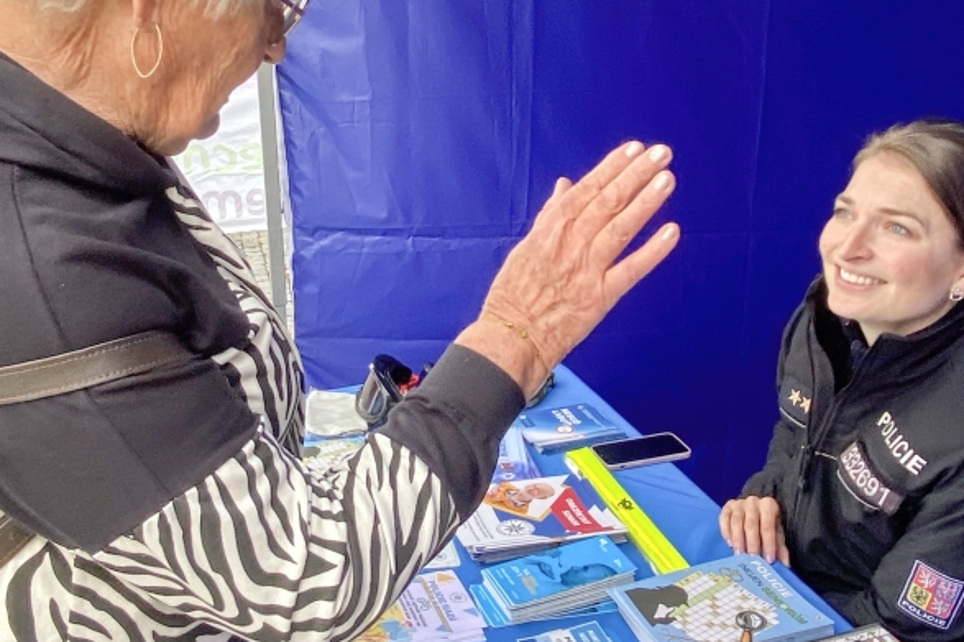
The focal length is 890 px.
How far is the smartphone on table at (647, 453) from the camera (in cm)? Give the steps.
Endpoints: (599, 456), (686, 444)
True size ~ 18.3 cm
Size in the image = sqrt((686 - 599)**2 + (456 - 444)**2) = 88 px
Depth = focal length * true size / size in the image = 890 * 18.3 / 88 = 185.1 cm
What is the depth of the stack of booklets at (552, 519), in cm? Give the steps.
Endpoints: (456, 535), (610, 510)
True size ~ 27.7 cm
Size in the image = sqrt((610 - 456)**2 + (535 - 510)**2) = 156 px
Depth = focal length * true size / size in the image = 890 * 27.7 / 156 = 158.0 cm
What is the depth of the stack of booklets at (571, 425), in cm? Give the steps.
Endpoints: (523, 436), (616, 424)
True size ~ 20.5 cm
Size in the image = sqrt((616 - 523)**2 + (436 - 424)**2) = 94 px
Depth = focal length * true size / size in the image = 890 * 20.5 / 94 = 194.1 cm
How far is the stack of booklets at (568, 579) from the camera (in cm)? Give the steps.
Endpoints: (493, 601), (631, 561)
True size ~ 22.4 cm
Size in the image = sqrt((631 - 493)**2 + (601 - 561)**2) = 144 px
Depth = focal length * true size / size in the image = 890 * 22.4 / 144 = 138.4 cm
